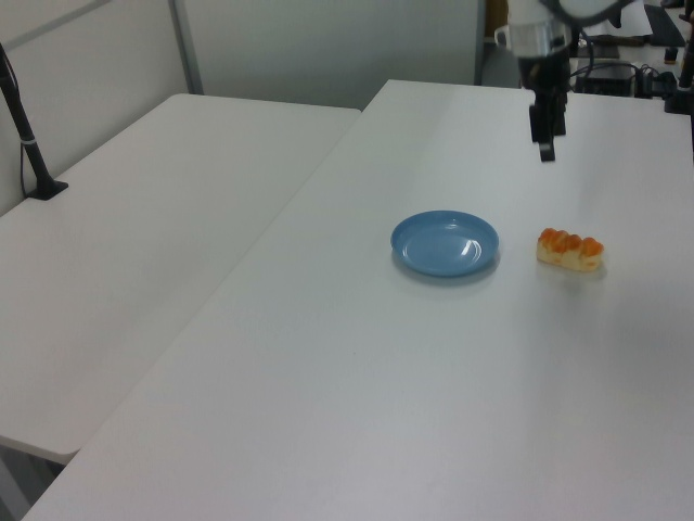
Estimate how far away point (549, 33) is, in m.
0.957
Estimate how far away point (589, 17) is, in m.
0.843
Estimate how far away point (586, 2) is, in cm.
82.8
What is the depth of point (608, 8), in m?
0.831
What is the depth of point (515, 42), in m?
0.990
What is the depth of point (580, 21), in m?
0.852
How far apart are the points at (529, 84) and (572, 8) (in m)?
0.185
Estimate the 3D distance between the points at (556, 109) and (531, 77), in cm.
6.6
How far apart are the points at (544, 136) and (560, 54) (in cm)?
12.1
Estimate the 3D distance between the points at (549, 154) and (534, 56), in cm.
15.3
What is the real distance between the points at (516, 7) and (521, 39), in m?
0.047
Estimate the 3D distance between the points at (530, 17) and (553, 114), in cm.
15.6
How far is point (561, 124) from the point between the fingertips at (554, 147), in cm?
4.8
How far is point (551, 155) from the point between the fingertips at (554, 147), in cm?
5.7
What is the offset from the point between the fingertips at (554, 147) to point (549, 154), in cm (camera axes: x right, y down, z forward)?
-2.4, 2.1, -5.0
